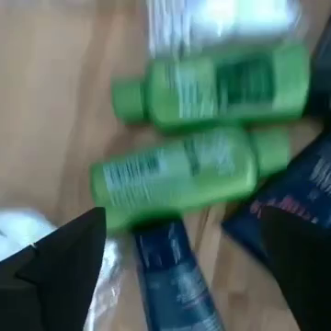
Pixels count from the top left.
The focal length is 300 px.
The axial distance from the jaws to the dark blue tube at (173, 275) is 0.7 in.
